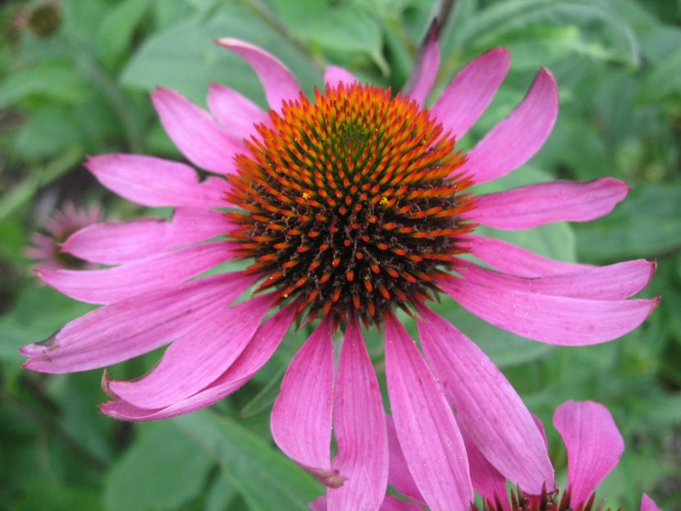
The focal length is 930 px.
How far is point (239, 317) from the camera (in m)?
0.143
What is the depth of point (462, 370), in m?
0.136
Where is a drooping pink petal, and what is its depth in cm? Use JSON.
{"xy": [133, 326], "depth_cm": 13.7}
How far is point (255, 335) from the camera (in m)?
0.142
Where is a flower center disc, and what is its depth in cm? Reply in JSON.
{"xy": [349, 202], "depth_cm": 14.3}
